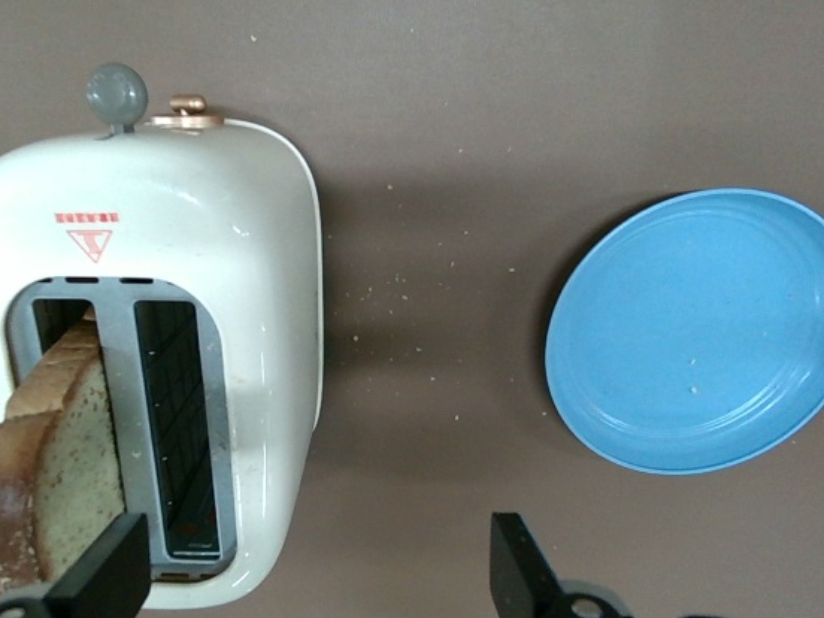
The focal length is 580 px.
Query: Splitting the image down the middle, would the right piece hold less or more of the toaster than the left piece?
Result: Less
Query: Going by the picture, should the toaster be shifted left or right to make it less off-centre?
Result: Right
